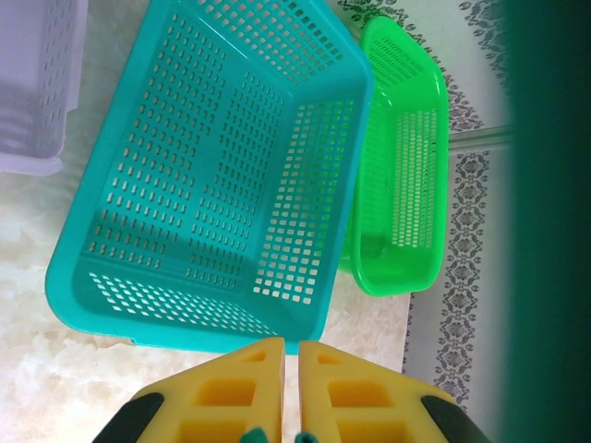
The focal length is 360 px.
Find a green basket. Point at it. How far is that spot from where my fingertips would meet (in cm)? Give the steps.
Where the fingertips would meet: at (292, 357), depth ≈ 9.4 cm
Green basket: at (392, 249), depth ≈ 65.5 cm
Forward = object depth - fingertip depth = 65.5 - 9.4 = 56.1 cm
Right of the fingertips ≈ 18.6 cm
Down from the fingertips ≈ 1.1 cm
Distance = √(forward² + right² + down²) = √(56.1² + 18.6² + 1.1²) = 59.1 cm
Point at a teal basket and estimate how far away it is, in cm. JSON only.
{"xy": [199, 244], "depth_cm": 38.9}
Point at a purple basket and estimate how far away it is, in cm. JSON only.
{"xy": [42, 31], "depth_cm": 28.1}
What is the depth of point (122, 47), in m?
0.33
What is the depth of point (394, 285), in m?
0.51
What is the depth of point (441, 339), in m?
0.77
